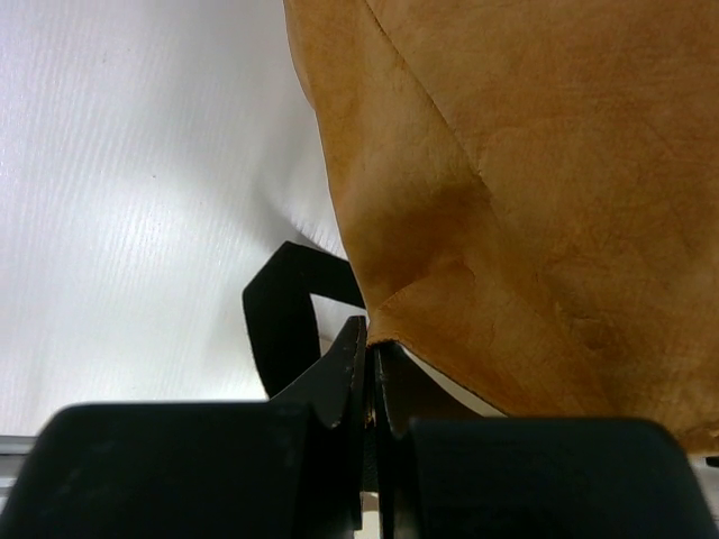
how much behind the surface at (29, 79) is the surface at (72, 229)
Use centimeters.
Answer:
3.9 cm
Which is more close to camera, the surface at (60, 213) or the surface at (211, 323)?
Answer:
the surface at (60, 213)
which is nearer, the surface at (202, 16) or the surface at (203, 189)
Answer:
the surface at (202, 16)
From the camera's point of view, is the surface at (246, 47) more than 40 cm away? (yes/no)
Answer:
no
Find the real distance, not the image one, between the surface at (246, 47) and the surface at (211, 323). Use centimeters.
Answer:
19.0 cm
